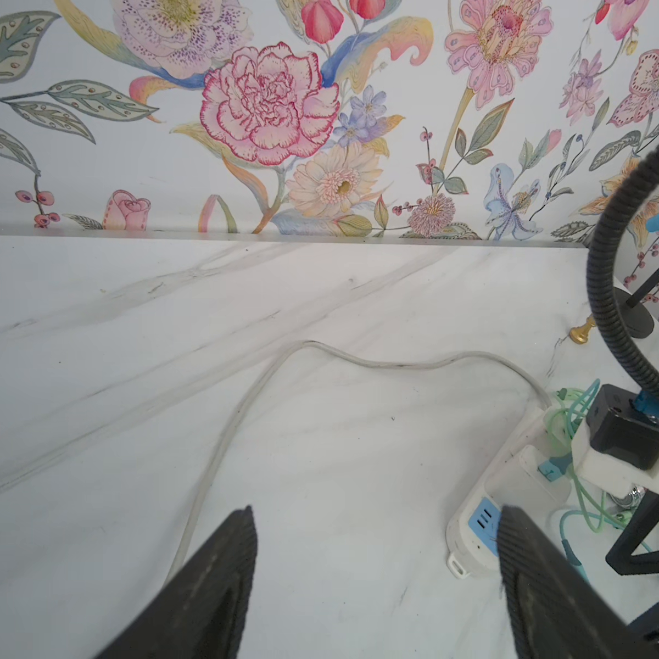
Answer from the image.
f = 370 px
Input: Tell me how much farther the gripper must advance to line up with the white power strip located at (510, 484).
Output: In the gripper's forward direction, the gap from the tips to the white power strip located at (510, 484) measures 16.0 cm.
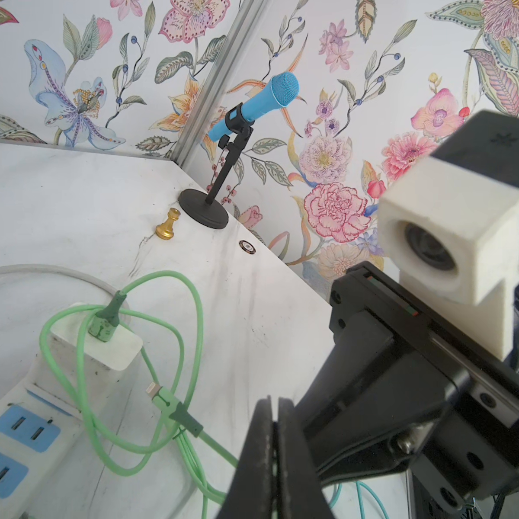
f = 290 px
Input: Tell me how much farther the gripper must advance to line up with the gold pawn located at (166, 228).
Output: In the gripper's forward direction, the gap from the tips to the gold pawn located at (166, 228) measures 36.9 cm.
